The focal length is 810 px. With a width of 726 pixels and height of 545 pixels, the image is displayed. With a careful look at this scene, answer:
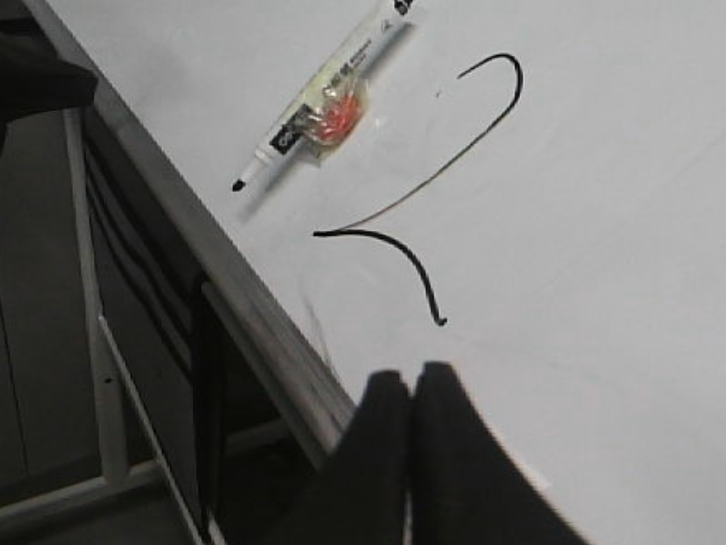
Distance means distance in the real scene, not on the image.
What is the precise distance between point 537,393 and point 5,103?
1.092 feet

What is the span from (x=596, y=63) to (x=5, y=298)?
3.239ft

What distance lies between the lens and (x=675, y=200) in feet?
0.962

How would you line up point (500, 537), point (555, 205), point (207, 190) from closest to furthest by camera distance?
point (500, 537)
point (555, 205)
point (207, 190)

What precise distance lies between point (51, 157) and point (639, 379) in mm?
934

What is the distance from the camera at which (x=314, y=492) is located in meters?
0.082

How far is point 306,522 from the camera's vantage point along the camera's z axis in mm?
77

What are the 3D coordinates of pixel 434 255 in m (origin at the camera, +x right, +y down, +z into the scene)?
(0.031, -0.008, 0.352)

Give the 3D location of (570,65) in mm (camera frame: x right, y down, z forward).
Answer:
(93, -93, 354)

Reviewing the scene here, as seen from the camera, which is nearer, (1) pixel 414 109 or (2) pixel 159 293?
(1) pixel 414 109

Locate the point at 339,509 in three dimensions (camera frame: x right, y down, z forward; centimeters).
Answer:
(-0.2, 2.2, 7.9)

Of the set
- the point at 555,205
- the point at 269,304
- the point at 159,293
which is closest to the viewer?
the point at 555,205

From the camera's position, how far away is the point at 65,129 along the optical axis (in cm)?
103.0

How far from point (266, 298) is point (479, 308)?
0.121 m

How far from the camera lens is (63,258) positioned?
44.64 inches

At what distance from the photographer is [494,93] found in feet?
1.230

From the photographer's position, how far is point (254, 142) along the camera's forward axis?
472mm

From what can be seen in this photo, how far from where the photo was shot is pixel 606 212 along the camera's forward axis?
0.309 meters

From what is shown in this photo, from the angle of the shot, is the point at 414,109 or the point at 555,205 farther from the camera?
the point at 414,109

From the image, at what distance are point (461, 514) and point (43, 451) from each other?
1332 millimetres

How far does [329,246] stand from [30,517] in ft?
3.689

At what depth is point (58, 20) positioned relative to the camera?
2.419ft

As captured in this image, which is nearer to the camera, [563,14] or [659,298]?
[659,298]
